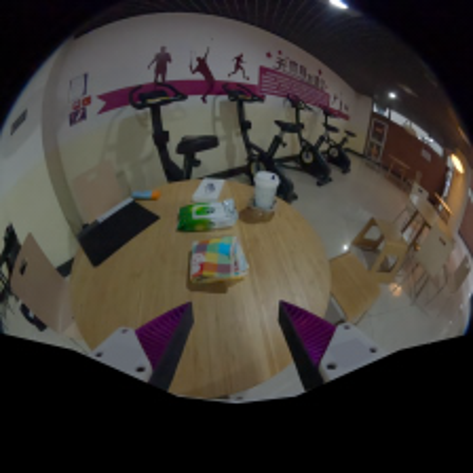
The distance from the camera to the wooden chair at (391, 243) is 45 inches.
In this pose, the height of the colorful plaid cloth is 2 inches.
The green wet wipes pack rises 2 inches from the table.
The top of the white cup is 6 inches above the table.
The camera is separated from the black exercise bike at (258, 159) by 82 inches.
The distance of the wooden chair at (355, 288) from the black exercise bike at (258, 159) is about 69 inches.
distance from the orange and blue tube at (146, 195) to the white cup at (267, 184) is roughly 21 inches
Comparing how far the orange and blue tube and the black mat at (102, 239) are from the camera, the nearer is the black mat.
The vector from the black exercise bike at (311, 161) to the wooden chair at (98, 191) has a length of 125 inches.
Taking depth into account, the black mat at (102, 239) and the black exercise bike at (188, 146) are 31 inches apart.
